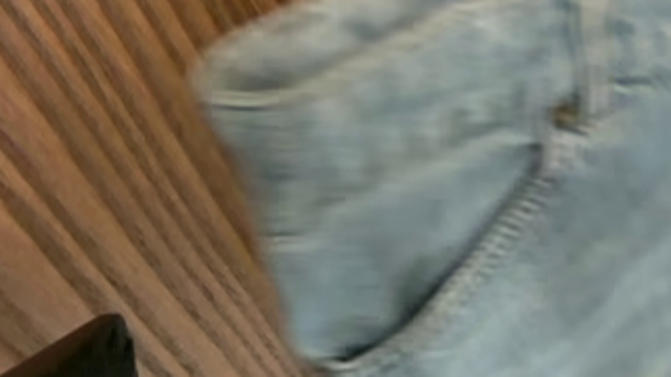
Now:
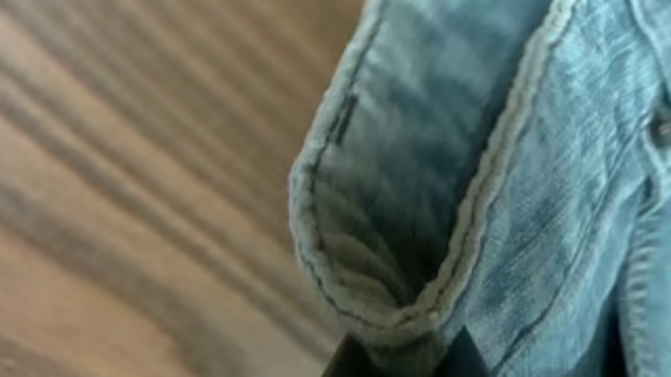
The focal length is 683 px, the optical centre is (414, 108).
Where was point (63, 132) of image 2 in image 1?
[88, 267]
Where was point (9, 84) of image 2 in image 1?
[55, 221]
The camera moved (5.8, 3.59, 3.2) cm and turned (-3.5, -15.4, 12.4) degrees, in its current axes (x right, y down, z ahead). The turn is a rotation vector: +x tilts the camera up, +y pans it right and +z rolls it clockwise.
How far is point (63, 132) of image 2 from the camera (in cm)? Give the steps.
Match in image 1: (88, 267)
Lens distortion: small
Corrected for the turn = (88, 267) rotated by (3.5, 15.4, -12.4) degrees = (326, 255)
Shift in x = 326 − 63 = 263 px
Pixels from centre = 326 − 414 = -88 px
Depth = (focal length × move right − pixels from centre × move ahead) ÷ shift = (683 × 5.8 − (-88) × 3.2) ÷ 263 = (3961.4 − (-281.6)) ÷ 263 = 4243 ÷ 263 = 16.1 cm
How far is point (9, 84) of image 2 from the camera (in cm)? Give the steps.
Match in image 1: (55, 221)
Lens distortion: small
Corrected for the turn = (55, 221) rotated by (3.5, 15.4, -12.4) degrees = (290, 219)
Shift in x = 290 − 9 = 281 px
Pixels from centre = 290 − 414 = -124 px
Depth = (focal length × move right − pixels from centre × move ahead) ÷ shift = (683 × 5.8 − (-124) × 3.2) ÷ 281 = (3961.4 − (-396.8)) ÷ 281 = 4358.2 ÷ 281 = 15.5 cm
